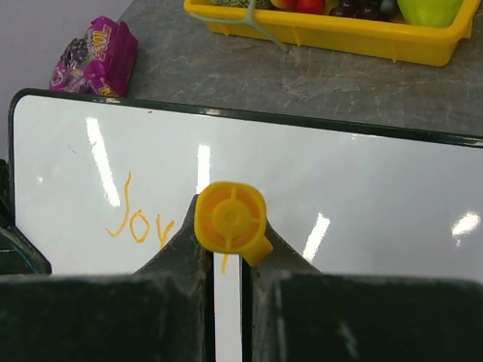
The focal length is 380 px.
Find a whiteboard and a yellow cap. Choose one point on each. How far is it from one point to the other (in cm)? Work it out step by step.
Whiteboard: pixel (365, 202), depth ≈ 19.8 cm
Yellow cap: pixel (230, 209), depth ≈ 8.1 cm
Offset in the image plane ≈ 7.1 cm
Depth offset = 19.8 − 8.1 = 11.7 cm
Straight-line distance = √(offset in the image plane² + depth offset²) = √(7.1² + 11.7²) = 13.7 cm
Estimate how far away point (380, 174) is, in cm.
19.3
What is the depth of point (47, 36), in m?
0.715
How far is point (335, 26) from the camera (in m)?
0.407
